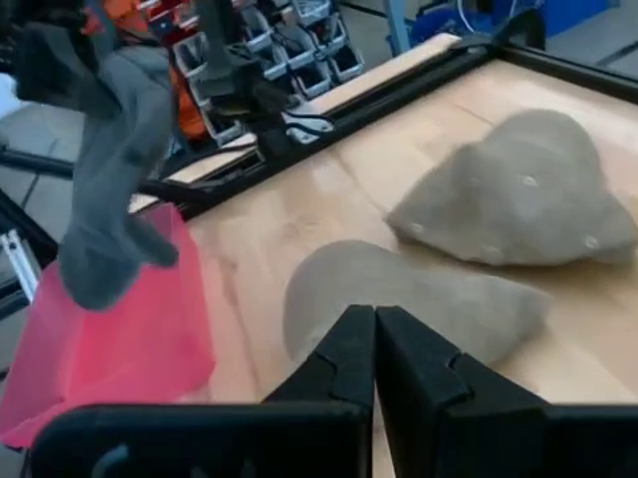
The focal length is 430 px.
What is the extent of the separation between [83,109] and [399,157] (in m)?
0.370

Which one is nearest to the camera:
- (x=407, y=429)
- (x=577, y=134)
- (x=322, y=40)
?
(x=407, y=429)

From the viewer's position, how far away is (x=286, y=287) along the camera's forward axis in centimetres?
46.1

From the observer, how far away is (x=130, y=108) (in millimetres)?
306

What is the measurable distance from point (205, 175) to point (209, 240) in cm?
15.1

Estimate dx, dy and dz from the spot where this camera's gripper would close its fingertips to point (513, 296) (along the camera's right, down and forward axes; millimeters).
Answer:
(124, 22, 191)

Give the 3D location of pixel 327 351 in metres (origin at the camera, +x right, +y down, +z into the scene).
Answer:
(0.002, 0.020, 0.075)

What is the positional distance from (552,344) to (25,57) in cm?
42.9

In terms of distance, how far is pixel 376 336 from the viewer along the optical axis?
0.278 ft

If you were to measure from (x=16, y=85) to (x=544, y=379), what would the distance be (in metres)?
0.431

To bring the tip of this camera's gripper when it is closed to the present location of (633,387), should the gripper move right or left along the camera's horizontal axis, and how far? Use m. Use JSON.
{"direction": "right", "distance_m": 0.191}

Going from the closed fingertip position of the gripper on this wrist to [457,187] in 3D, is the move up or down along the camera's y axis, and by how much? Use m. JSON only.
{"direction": "up", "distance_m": 0.066}

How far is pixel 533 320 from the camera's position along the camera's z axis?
1.004 feet

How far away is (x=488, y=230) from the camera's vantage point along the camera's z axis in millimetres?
359

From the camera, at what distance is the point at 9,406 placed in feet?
1.281

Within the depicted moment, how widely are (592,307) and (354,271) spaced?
0.607ft

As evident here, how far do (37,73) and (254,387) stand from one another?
29.7cm

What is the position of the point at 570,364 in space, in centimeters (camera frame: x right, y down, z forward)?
(17.7, 8.8, 29.6)

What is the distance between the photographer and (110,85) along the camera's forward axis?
0.316m

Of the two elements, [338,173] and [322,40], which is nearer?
[338,173]

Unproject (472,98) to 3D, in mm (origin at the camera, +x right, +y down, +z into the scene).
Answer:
(216, -197, 599)

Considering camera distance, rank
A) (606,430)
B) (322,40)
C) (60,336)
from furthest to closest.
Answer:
(322,40)
(60,336)
(606,430)

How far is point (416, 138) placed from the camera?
0.579 meters

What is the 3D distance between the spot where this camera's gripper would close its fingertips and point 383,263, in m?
0.258

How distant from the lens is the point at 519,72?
60.6cm

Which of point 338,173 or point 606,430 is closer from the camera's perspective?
point 606,430

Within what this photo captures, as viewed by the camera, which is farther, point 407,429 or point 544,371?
point 544,371
